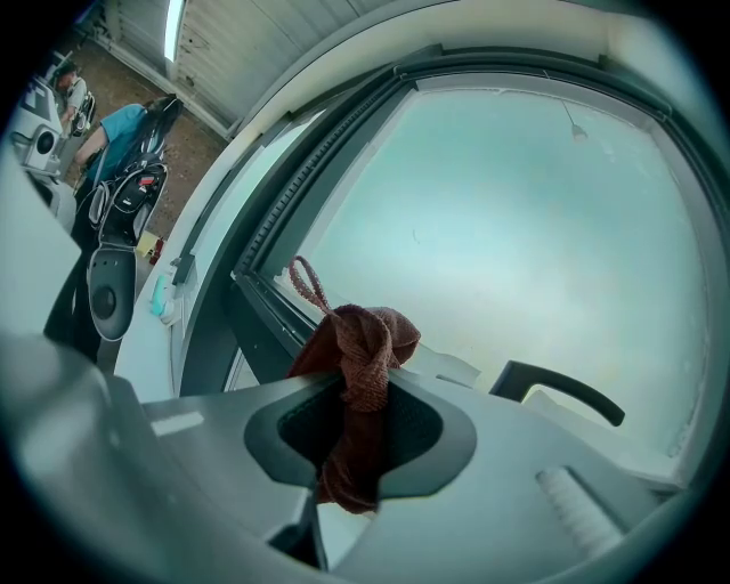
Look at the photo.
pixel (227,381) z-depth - 34.5 cm.
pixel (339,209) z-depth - 32.6 cm.
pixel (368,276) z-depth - 23.9 cm.
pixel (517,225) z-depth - 16.3 cm.
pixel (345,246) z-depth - 28.2 cm.
